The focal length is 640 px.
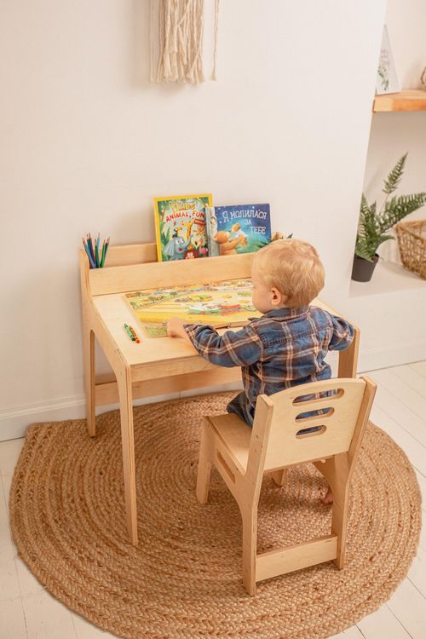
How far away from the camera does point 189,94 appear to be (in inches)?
80.9

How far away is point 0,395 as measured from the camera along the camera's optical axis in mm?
2240

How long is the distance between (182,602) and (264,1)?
1.82 meters

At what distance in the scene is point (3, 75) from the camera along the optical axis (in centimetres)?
183

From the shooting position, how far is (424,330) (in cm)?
288

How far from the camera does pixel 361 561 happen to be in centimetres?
183

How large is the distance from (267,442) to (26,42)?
1315mm

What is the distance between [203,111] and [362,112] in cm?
62

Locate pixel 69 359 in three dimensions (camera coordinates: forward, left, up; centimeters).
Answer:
(229, 52, -14)

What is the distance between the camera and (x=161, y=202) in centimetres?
214

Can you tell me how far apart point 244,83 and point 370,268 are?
3.30 feet

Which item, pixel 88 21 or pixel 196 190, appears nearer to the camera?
pixel 88 21

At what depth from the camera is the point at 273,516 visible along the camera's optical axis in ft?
6.51

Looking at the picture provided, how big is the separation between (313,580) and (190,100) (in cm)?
151

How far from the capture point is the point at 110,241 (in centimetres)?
215

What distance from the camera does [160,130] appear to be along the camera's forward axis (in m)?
2.06

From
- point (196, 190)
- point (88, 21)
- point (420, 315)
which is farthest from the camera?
point (420, 315)

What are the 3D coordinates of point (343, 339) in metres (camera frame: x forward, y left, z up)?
(1.76, -0.36, -0.06)

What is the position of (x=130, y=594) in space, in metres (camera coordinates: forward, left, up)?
(1.70, 0.22, -0.73)

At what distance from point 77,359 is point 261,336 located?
931mm

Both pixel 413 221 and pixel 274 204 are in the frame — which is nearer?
pixel 274 204

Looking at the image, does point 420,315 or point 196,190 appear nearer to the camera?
point 196,190

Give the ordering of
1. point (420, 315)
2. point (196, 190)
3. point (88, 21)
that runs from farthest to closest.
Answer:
1. point (420, 315)
2. point (196, 190)
3. point (88, 21)
